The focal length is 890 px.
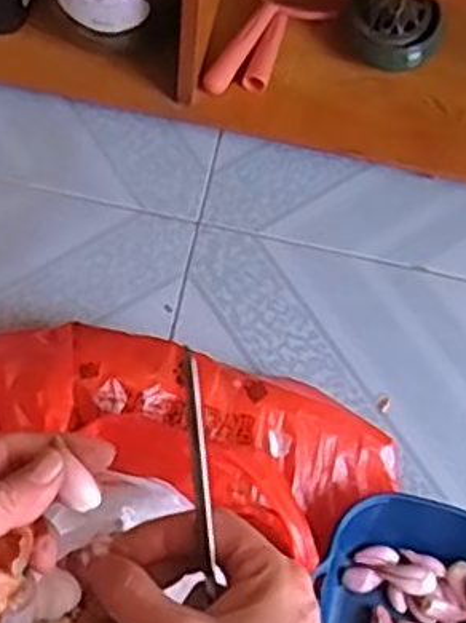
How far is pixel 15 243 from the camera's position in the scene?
0.87 meters

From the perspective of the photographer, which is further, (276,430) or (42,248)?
(42,248)

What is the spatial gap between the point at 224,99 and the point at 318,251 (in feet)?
0.58

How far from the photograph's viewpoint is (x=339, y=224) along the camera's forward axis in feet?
2.98

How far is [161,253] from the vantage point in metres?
0.88

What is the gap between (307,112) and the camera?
89.6 centimetres

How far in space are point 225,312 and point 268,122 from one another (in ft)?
0.64

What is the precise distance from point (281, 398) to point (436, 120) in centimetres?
34.0

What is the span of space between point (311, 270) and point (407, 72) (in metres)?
0.22

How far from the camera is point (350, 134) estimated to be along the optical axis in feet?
2.94

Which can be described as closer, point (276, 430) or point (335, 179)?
point (276, 430)

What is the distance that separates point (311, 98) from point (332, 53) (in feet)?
0.17

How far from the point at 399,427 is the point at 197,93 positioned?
376 millimetres

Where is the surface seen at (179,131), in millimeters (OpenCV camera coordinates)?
(-56, -186, 930)

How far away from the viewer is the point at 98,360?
74.8 centimetres

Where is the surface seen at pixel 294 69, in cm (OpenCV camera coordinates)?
(6.0, -24.0, 90.0)

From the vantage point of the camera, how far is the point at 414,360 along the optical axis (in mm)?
861

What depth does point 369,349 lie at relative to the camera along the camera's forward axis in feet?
2.82

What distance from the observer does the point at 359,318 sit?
0.87 meters

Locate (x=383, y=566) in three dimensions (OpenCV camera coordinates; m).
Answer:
(0.128, 0.217, 0.765)
